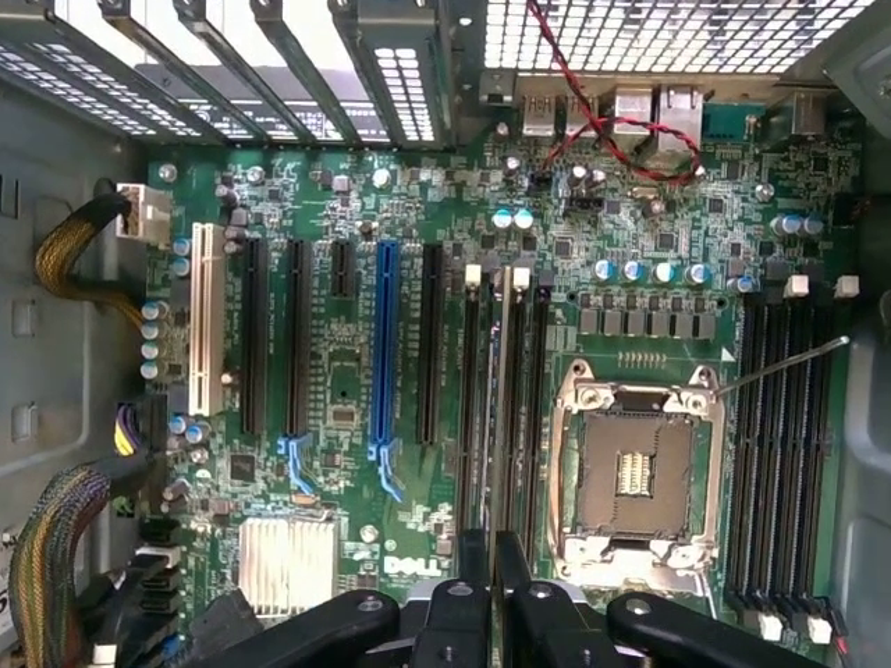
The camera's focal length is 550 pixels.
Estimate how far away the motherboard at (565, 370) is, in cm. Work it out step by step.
Actual size ~ 31.8 cm
Endpoints: (144, 351), (842, 383)
Size in pixels = sqrt((842 - 144)**2 + (383 - 351)**2) = 699 px
Depth = focal length * actual size / size in pixels = 550 * 31.8 / 699 = 25.0 cm
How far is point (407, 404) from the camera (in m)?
0.256
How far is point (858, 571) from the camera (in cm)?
23.5
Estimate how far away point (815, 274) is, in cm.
24.1
